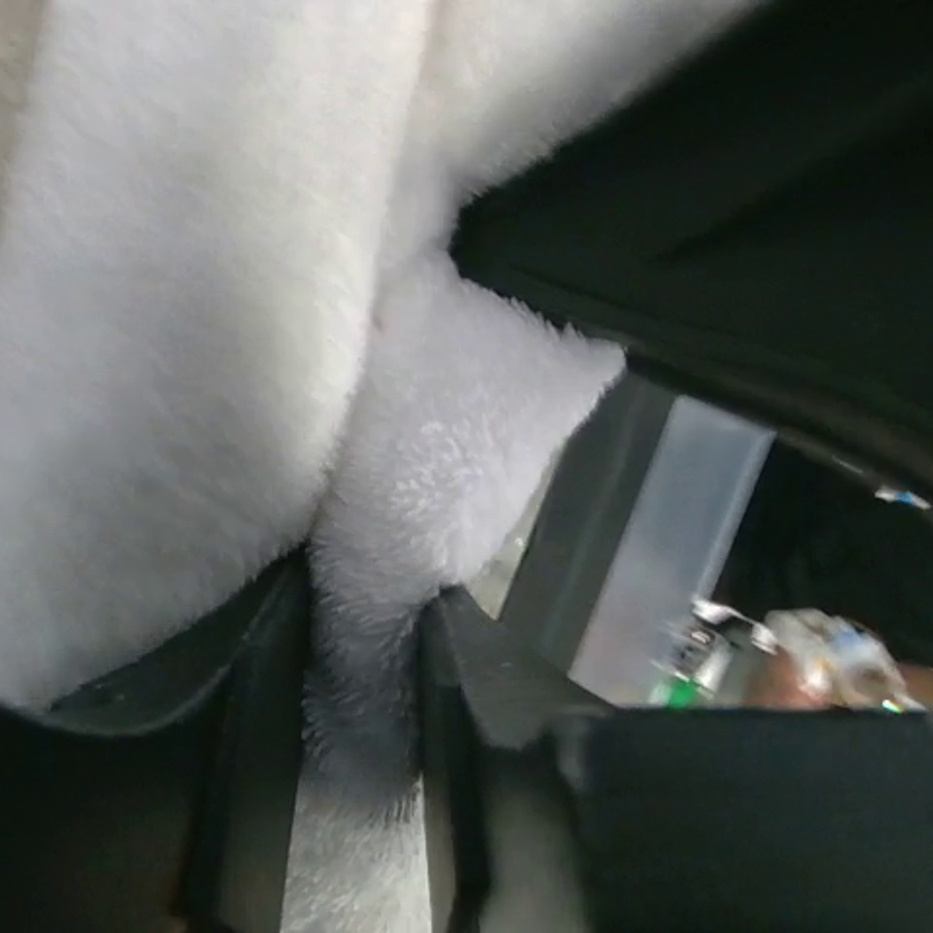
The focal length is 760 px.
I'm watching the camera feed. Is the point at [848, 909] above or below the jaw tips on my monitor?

Below.

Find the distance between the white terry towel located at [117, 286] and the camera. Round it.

0.10 metres.

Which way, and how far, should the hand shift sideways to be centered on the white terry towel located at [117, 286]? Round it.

Left: 0.03 metres.

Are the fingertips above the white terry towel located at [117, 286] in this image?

No.

